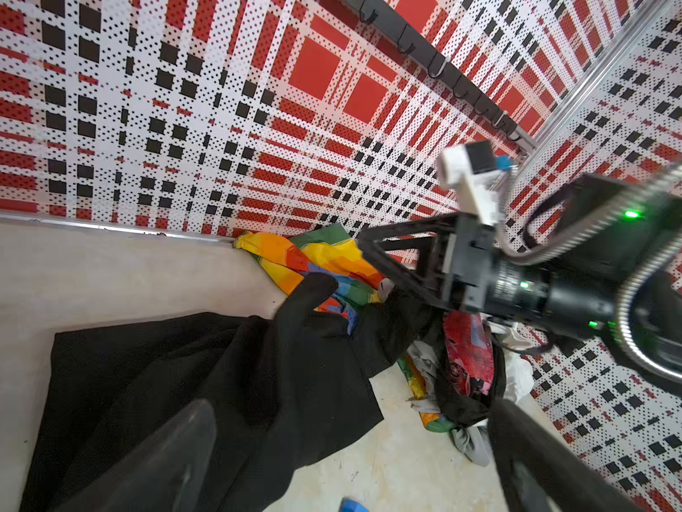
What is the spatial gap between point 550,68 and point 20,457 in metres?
1.060

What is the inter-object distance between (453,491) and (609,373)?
51.6cm

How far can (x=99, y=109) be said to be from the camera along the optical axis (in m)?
0.407

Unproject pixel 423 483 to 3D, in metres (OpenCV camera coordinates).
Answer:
(0.125, 0.321, 0.432)

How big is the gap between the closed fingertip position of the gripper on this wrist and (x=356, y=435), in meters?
0.388

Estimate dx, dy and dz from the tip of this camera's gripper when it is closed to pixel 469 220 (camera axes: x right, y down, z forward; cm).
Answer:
(8.8, -7.3, 10.4)

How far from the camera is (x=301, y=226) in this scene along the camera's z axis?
28.34 inches

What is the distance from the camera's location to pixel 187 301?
1.501 ft

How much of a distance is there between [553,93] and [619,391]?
2.290 ft

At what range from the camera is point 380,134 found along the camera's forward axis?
2.014 feet

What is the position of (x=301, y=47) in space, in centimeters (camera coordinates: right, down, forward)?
(-6.1, -30.2, 44.4)

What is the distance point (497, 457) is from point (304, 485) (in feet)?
1.155

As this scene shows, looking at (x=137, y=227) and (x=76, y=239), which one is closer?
(x=76, y=239)

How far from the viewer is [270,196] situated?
62.2 cm

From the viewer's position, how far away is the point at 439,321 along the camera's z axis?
1.709 ft

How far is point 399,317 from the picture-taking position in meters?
0.551

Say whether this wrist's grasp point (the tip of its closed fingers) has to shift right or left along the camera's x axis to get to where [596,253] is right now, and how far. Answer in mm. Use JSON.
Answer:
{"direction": "right", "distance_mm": 181}

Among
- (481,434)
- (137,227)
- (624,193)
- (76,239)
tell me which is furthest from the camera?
(137,227)

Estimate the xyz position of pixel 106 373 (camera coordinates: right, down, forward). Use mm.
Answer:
(-257, 121, 325)

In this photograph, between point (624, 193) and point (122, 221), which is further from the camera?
point (122, 221)

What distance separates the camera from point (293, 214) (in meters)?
0.683

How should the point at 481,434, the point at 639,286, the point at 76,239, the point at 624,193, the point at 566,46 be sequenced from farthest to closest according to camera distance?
the point at 566,46 → the point at 481,434 → the point at 76,239 → the point at 639,286 → the point at 624,193

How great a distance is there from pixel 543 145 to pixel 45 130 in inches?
42.06

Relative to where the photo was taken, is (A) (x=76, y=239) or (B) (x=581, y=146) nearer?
(A) (x=76, y=239)

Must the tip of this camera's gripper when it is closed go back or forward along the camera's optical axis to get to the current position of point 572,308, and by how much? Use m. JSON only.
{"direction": "forward", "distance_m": 0.121}

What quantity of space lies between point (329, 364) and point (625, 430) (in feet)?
2.338

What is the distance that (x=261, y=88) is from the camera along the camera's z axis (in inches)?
18.32
